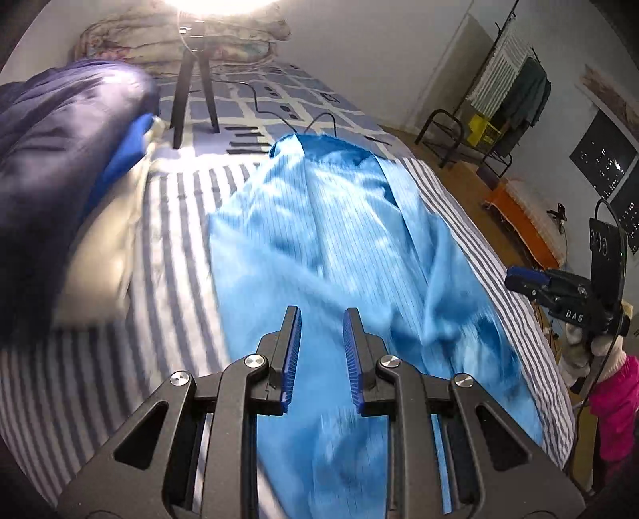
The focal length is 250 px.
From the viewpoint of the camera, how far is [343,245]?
24.3 centimetres

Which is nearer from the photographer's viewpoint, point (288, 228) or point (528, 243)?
point (288, 228)

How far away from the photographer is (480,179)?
4.963 ft

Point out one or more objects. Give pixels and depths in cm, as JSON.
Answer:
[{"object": "large light-blue pinstriped garment", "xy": [340, 248], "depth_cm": 24.1}]

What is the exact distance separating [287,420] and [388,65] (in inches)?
77.97

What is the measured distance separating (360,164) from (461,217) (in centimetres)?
25.8

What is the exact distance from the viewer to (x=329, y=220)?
0.254m

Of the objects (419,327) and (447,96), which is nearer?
(419,327)

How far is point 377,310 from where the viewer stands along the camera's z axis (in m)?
0.209

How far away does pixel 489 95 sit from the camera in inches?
52.15

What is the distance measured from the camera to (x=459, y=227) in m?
0.407

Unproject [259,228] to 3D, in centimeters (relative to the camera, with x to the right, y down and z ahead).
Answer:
(-5.7, -2.4, 21.6)

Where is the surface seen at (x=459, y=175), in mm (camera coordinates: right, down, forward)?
(1053, -613, 1617)

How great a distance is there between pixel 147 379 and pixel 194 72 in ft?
2.784

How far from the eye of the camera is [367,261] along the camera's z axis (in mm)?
238

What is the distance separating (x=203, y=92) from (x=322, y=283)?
1.912 feet

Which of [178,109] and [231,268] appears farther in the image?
[178,109]

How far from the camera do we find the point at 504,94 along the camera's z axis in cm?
134.3
